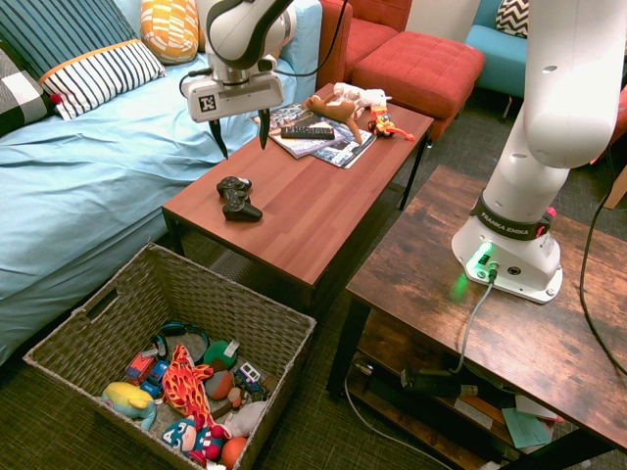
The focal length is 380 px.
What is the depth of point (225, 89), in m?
0.762
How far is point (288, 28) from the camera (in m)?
0.656
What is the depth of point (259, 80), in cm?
77.2
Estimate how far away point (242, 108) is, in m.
0.796
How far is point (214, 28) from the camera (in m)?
0.581
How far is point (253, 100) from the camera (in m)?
0.796
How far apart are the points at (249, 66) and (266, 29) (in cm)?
6.6
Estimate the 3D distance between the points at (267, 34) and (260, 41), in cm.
1.9
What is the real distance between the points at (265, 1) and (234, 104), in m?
0.267
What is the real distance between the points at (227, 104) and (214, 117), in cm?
3.9
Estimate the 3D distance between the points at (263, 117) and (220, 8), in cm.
28.1
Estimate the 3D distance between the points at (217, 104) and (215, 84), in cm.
3.8
